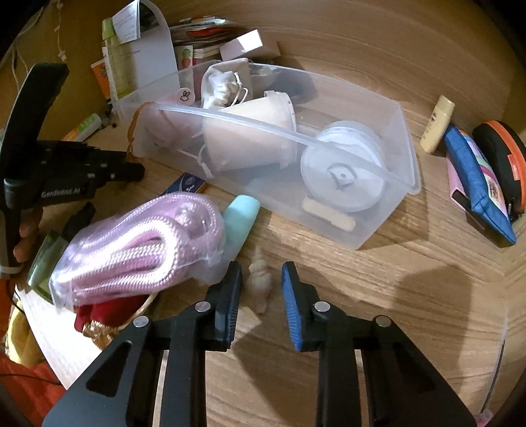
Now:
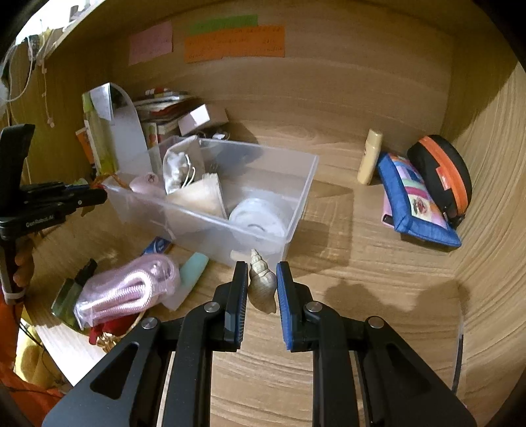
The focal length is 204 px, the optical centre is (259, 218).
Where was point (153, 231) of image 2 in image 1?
[180, 165]
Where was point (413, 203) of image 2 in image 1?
[489, 184]
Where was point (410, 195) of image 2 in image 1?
[485, 175]
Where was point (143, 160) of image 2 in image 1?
[172, 80]
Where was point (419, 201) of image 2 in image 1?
[492, 184]
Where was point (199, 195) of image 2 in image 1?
[261, 113]
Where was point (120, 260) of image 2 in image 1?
[130, 203]
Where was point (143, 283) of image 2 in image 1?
[162, 241]
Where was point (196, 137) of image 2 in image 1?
[246, 59]
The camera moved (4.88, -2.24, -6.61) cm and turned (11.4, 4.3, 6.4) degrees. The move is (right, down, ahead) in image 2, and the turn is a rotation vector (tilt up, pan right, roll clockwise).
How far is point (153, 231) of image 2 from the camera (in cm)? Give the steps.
Match in image 1: (180, 165)
Lens distortion: too large to triangulate
Depth: about 24.4 cm
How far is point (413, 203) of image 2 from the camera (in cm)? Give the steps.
Match in image 1: (489, 184)
Lens distortion: too large to triangulate
Depth: about 20.4 cm
